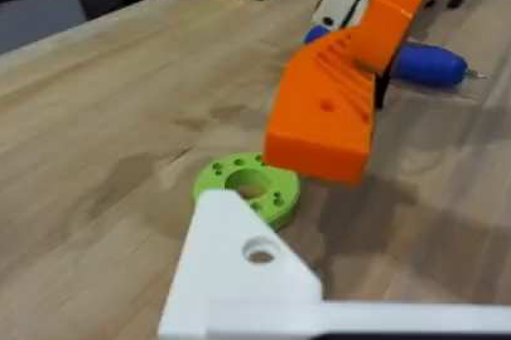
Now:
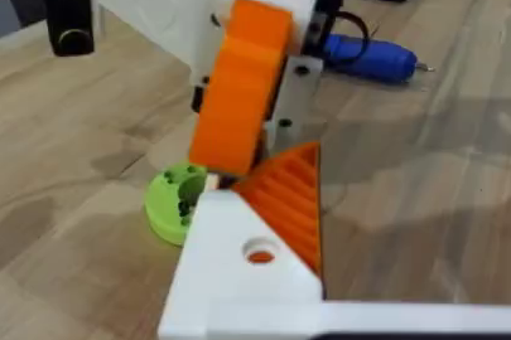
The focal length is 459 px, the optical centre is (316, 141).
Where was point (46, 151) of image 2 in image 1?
[104, 138]
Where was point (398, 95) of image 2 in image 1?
[445, 101]
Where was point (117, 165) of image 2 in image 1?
[170, 153]
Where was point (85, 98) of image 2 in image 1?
[142, 90]
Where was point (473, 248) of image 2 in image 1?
out of view
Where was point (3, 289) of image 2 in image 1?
[61, 263]
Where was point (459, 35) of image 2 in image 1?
out of view
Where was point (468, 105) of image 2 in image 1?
out of view
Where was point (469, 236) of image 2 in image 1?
out of view
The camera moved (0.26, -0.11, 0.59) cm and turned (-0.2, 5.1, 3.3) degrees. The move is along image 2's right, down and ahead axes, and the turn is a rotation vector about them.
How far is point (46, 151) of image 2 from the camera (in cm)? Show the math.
Match in image 1: (104, 138)
Lens distortion: small
Without the rotation = (104, 138) rotated by (0.2, -5.1, -3.3) degrees = (52, 150)
Disparity in x = 52 - 46 = 6 px, too small to triangulate
Estimated depth: about 43.0 cm
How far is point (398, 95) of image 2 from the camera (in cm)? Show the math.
Match in image 1: (445, 101)
Lens distortion: small
Without the rotation = (445, 101) rotated by (0.2, -5.1, -3.3) degrees = (399, 94)
Disparity in x = 399 - 398 = 1 px, too small to triangulate
Estimated depth: about 54.9 cm
